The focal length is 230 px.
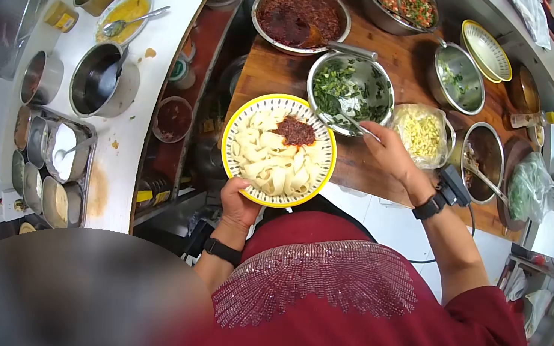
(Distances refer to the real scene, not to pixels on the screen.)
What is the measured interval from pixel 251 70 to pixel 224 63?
692 mm

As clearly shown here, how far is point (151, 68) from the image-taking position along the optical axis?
0.341m

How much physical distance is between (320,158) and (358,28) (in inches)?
13.81

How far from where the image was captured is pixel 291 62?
474mm

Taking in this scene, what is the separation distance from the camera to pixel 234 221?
1.262 ft

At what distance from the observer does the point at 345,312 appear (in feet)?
0.526

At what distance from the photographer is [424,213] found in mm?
305

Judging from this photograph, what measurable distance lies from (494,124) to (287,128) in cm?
67.6

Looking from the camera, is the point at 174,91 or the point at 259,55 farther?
the point at 174,91

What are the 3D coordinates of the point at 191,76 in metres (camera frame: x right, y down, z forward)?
(-0.282, -0.318, 0.675)

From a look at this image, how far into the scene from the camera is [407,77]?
0.476 metres

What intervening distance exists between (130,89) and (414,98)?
61.4 cm

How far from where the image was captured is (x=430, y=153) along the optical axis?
1.480 feet

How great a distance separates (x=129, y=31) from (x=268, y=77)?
1.035 ft

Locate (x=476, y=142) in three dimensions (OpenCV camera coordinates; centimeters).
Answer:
(55.9, -9.3, 46.7)

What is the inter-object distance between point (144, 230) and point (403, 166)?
813 mm

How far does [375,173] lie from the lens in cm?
49.0

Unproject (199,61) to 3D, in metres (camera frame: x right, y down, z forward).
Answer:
(-0.273, -0.391, 0.708)

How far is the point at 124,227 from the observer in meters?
0.350
